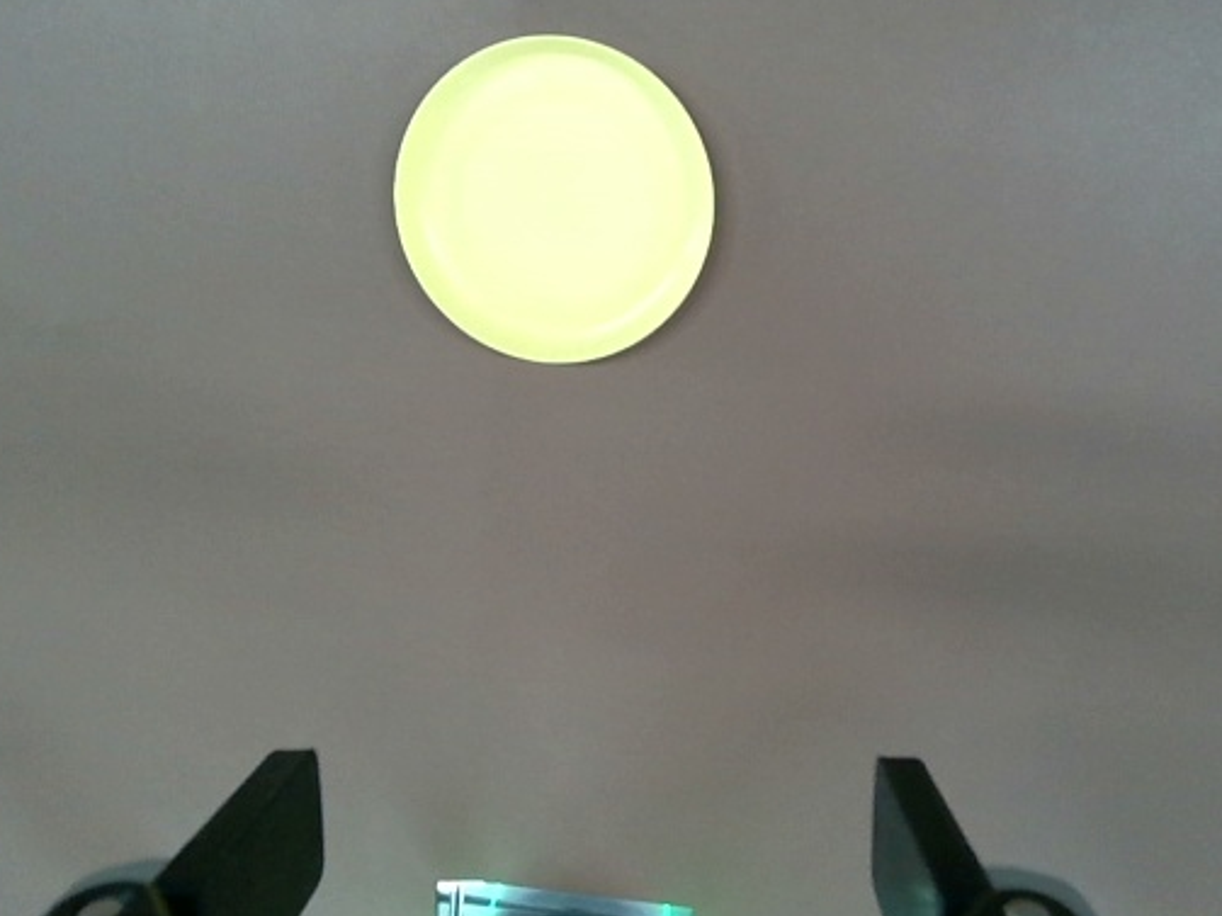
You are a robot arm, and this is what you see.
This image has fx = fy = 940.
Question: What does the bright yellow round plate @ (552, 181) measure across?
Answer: 18.5 cm

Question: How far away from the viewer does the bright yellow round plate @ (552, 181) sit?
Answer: 55.3 cm

